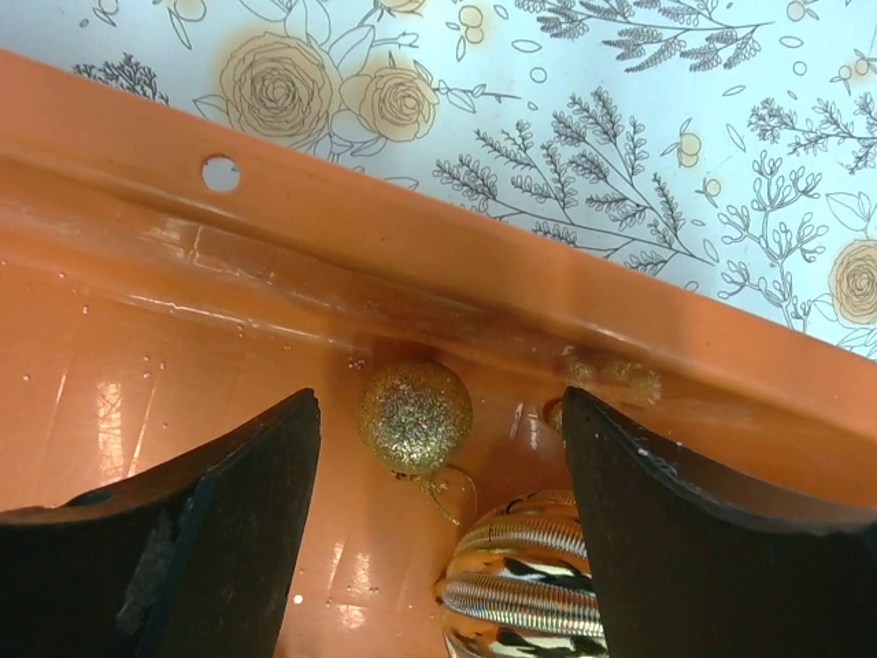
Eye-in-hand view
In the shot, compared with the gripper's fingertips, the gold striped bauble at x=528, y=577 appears lower.
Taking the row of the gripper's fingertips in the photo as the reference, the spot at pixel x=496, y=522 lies below it.
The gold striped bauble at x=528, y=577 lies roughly 6 centimetres from the fingertips.
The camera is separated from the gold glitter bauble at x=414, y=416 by 16 centimetres.
